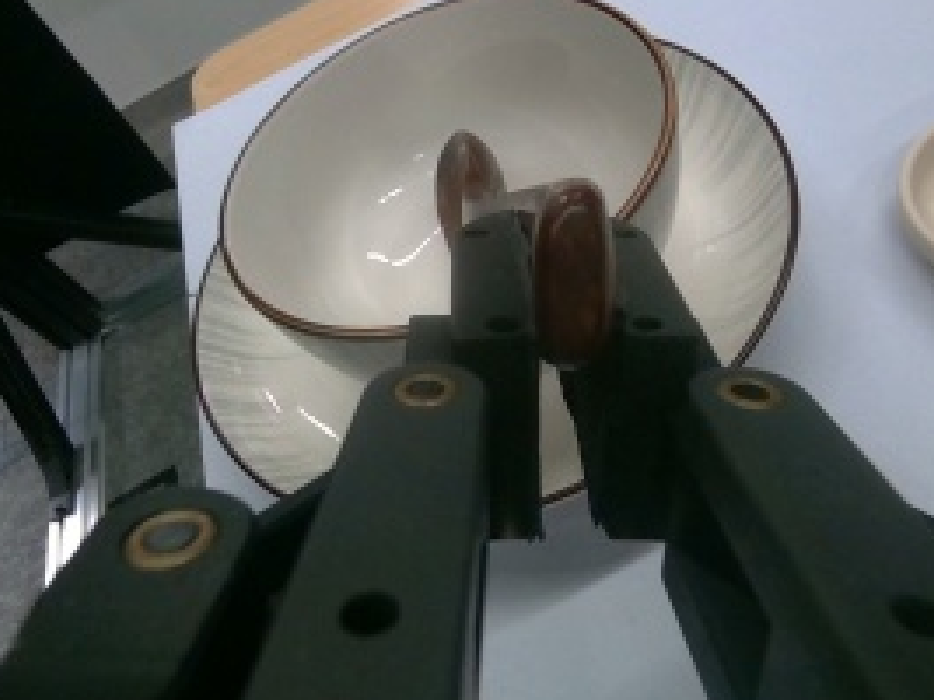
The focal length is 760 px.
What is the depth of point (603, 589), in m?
0.180
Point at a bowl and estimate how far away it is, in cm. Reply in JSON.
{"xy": [526, 68], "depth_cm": 21.4}
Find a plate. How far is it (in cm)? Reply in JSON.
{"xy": [278, 393], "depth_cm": 21.8}
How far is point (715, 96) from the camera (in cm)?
22.7
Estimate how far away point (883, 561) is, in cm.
5.6
